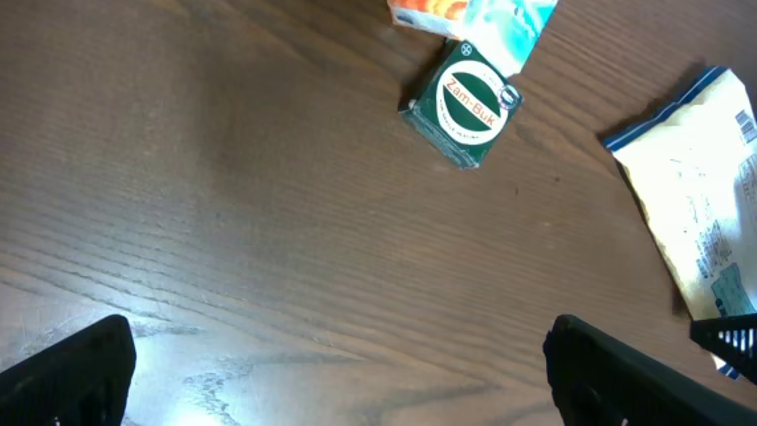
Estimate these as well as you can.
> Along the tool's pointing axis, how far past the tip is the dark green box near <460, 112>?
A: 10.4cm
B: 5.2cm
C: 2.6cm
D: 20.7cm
D: 20.7cm
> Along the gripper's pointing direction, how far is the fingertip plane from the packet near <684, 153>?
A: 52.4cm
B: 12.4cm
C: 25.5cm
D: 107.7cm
C: 25.5cm
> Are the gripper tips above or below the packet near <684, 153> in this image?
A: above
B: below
B: below
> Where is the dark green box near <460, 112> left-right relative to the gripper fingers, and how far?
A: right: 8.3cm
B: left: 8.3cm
A: right: 8.3cm
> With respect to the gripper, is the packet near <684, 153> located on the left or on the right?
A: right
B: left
A: right
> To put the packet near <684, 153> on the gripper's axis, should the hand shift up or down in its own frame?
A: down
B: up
A: down
